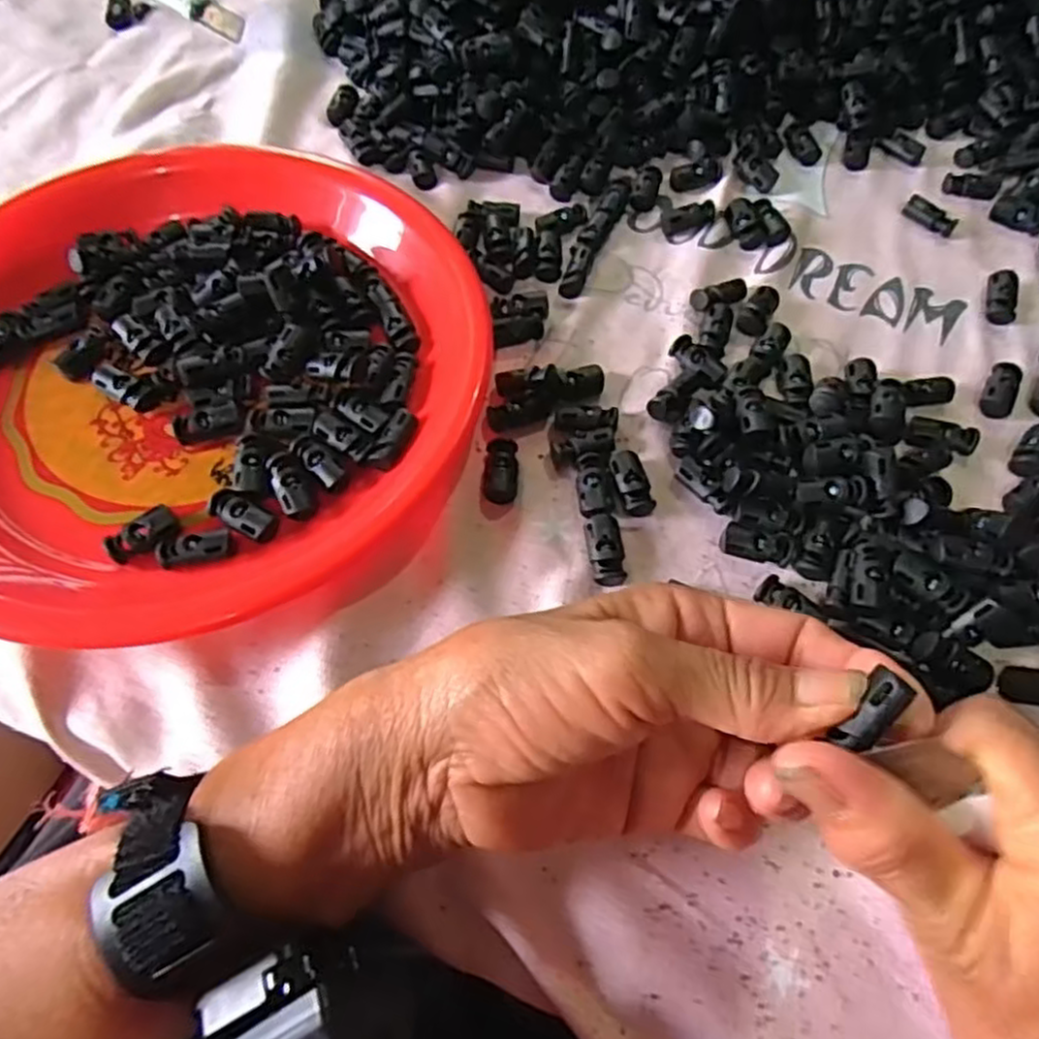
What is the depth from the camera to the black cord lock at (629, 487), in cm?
30.4
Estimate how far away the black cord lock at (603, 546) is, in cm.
28.8
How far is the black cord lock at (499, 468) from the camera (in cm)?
30.6
